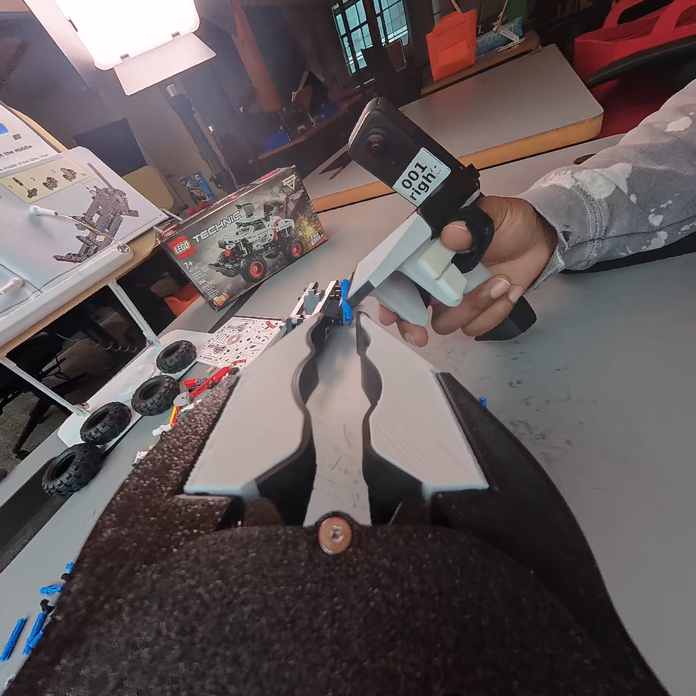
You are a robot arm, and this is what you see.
Check which of the spot at (578,104) and the spot at (461,468) is farther from the camera.
A) the spot at (461,468)
B) the spot at (578,104)
B)
How far does the spot at (278,484) lie from the point of view of this shot?
A) 12 mm
B) 22 mm
C) 38 mm
D) 67 mm
D)
Need to know the nearer one: the spot at (4,35) or the spot at (222,202).
A) the spot at (222,202)
B) the spot at (4,35)
A)
